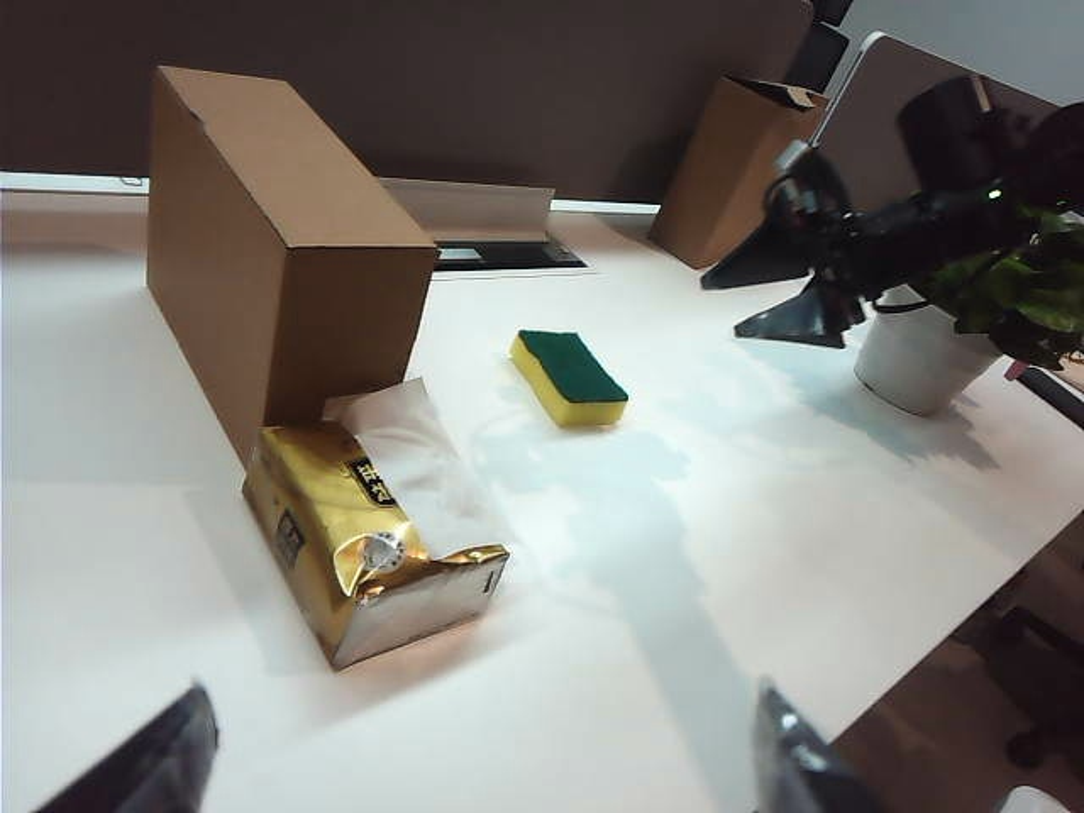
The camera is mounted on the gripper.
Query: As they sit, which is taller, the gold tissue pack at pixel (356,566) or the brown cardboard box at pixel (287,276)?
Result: The brown cardboard box.
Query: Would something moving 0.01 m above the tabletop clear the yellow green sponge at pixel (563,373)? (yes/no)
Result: No.
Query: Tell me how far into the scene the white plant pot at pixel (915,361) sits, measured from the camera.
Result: About 0.915 m.
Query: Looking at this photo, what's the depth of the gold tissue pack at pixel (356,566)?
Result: About 0.399 m.
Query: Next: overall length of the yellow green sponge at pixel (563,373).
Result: About 0.117 m.
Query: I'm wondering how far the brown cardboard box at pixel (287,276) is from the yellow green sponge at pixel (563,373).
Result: About 0.316 m.
